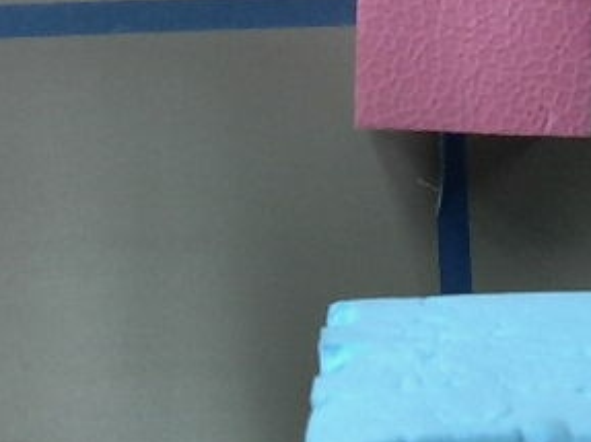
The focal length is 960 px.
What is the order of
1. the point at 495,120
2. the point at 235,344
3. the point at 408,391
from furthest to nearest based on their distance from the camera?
the point at 235,344 → the point at 495,120 → the point at 408,391

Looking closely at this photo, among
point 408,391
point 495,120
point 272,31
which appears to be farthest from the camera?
point 272,31

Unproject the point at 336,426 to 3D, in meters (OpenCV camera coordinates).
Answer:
(0.006, 0.028, 0.132)

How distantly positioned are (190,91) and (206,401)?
0.102 m

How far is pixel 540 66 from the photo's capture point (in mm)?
233

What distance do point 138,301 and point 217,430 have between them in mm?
50

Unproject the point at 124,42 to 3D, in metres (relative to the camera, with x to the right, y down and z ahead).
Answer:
(-0.052, -0.055, 0.305)

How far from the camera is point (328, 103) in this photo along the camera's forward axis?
0.302 meters

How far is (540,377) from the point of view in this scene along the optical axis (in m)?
0.136

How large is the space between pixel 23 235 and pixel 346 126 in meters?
0.108

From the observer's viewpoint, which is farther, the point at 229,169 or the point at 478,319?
the point at 229,169

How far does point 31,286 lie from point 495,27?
17.4cm

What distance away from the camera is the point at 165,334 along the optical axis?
1.059 feet

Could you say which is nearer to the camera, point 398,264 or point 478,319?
point 478,319

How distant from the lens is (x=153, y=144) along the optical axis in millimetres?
311

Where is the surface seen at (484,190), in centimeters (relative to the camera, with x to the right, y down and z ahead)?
(6.0, -1.0, 30.4)

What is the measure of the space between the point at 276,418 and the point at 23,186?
0.360 feet

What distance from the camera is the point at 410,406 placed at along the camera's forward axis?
0.133m

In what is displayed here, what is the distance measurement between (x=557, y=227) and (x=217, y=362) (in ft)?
0.390

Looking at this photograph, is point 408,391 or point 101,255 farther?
point 101,255

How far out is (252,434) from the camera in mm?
327

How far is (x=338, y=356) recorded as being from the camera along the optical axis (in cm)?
14.6

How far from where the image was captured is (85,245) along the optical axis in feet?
1.047
